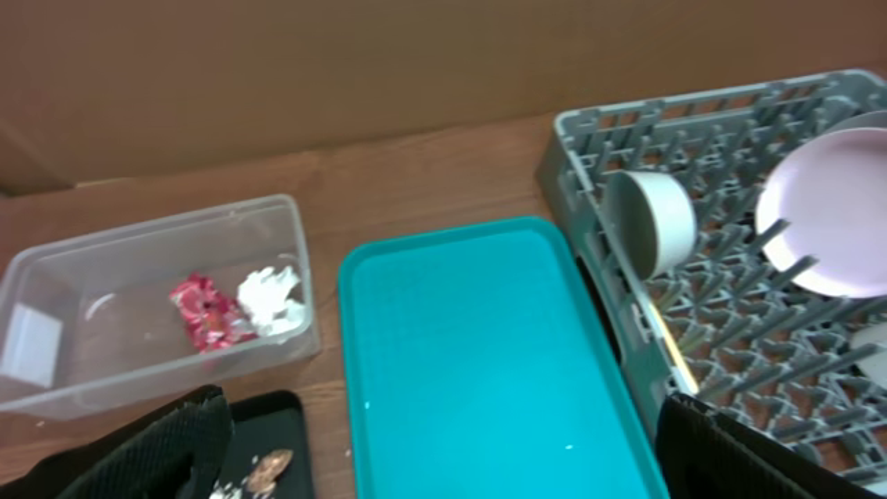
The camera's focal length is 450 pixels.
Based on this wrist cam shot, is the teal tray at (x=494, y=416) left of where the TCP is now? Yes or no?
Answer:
no
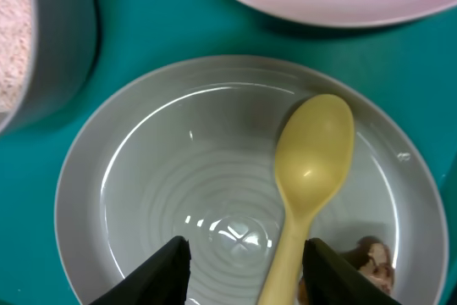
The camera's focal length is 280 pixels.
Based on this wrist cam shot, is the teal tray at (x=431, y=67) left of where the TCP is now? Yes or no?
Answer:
no
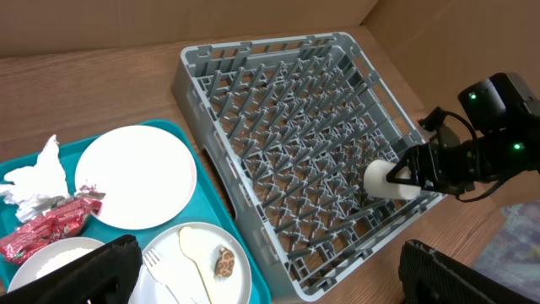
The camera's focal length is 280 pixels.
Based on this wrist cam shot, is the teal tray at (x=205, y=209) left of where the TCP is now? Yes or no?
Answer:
yes
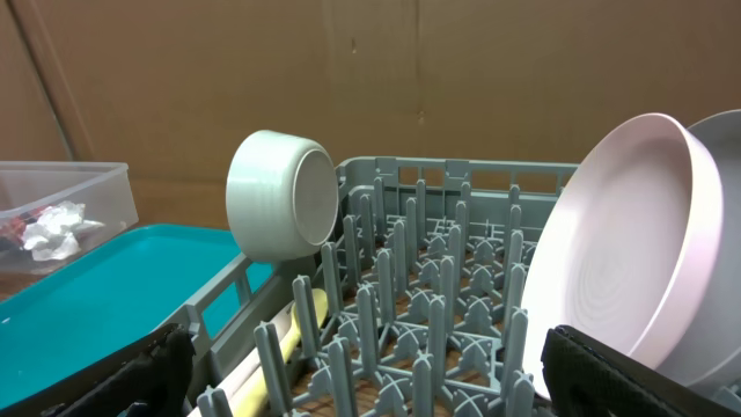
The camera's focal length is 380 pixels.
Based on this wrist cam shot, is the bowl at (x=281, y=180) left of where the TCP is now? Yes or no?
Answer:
yes
